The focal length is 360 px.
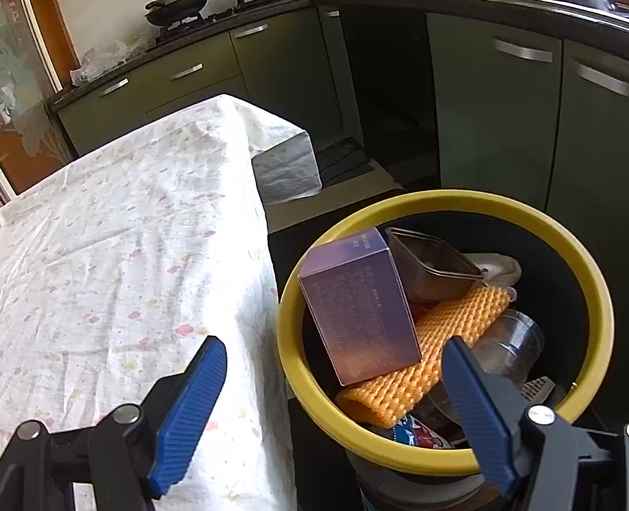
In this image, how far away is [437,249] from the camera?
29.7 cm

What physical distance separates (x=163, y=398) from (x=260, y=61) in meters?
1.64

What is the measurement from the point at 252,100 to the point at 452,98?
1.06 meters

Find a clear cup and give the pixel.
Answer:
(512, 342)

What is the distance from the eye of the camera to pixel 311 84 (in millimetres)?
1566

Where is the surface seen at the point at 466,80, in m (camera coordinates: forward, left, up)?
(0.664, -0.320, 0.375)

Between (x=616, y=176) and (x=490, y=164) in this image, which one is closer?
(x=616, y=176)

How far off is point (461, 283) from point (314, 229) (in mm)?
1129

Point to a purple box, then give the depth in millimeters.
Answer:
(361, 306), 207 millimeters

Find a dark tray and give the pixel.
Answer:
(432, 265)

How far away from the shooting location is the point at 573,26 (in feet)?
1.10

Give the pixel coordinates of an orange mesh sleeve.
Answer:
(432, 348)

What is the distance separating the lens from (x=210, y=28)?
1.29 metres

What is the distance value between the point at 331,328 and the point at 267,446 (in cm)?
8.3

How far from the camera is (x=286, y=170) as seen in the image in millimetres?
588

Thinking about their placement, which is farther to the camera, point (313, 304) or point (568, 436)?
point (313, 304)

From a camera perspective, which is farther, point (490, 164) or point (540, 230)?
point (490, 164)

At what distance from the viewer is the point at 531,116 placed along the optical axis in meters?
0.52

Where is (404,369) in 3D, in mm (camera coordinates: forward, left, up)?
(222, -58, -74)

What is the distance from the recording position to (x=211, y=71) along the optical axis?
1409 mm

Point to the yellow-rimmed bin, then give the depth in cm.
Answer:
(597, 288), 19.1 cm

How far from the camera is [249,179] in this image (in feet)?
1.19
